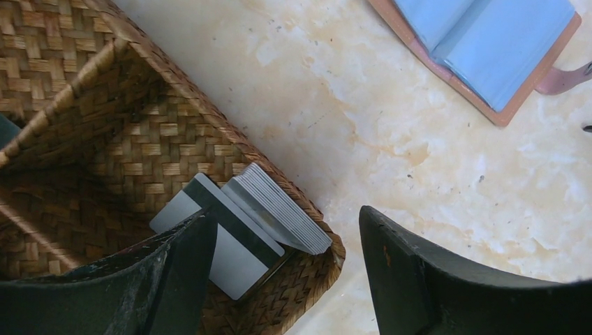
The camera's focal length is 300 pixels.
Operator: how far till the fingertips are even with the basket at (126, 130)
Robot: 7 cm
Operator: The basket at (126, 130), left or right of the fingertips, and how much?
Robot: 11 cm left
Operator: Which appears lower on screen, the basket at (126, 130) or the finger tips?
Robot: the finger tips
